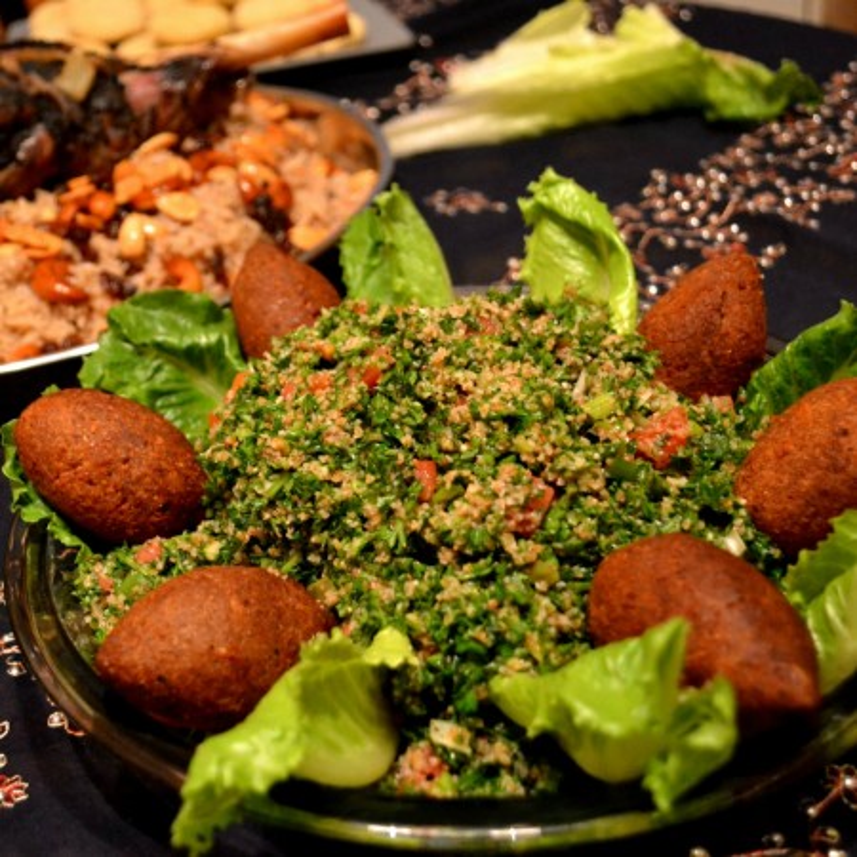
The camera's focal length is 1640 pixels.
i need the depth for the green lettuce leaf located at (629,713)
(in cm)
46 centimetres
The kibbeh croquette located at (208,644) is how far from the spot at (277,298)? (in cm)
20 centimetres
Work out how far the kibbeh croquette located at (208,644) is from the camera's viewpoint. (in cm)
50 centimetres
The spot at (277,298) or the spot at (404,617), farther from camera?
the spot at (277,298)
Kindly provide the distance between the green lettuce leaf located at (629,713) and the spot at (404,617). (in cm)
9 centimetres
